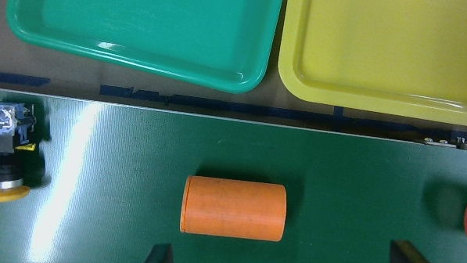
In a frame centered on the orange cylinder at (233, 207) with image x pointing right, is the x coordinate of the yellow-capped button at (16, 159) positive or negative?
Negative.

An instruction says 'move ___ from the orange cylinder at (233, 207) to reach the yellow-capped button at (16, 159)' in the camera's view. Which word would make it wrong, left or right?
Right.

